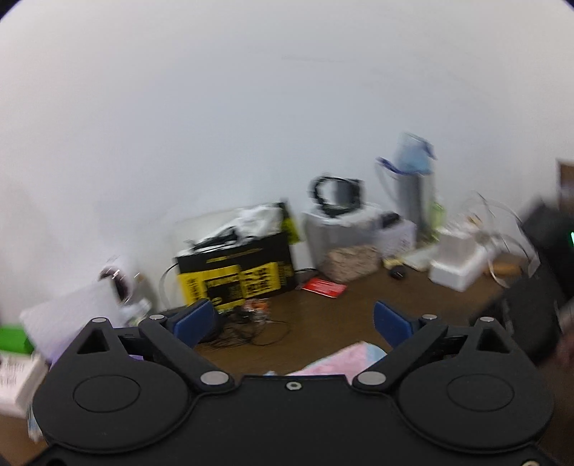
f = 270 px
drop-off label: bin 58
Can you tell if the spot at pixel [311, 251] is closer to the camera than the spot at pixel [248, 245]? (Y/N) N
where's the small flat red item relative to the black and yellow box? It's on the table just to the right of the black and yellow box.
Check whether the distance from the camera to the white wall at [250, 107] exceeds 10 inches. (Y/N) Y
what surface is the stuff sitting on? a brown tabletop
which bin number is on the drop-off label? The drop-off label says bin 58.
What is the direct line distance between the white wall at [250, 107] and the spot at pixel [309, 82]? My estimate is 4.9 inches.
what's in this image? A robot gripper with two dark jaws is in front of a cluttered brown table holding a black and yellow box, cables, a pink and white cloth-like item and other things, with a plain white wall behind.
Range to the spot at pixel [376, 19]? It's roughly 17.4 inches from the lens.
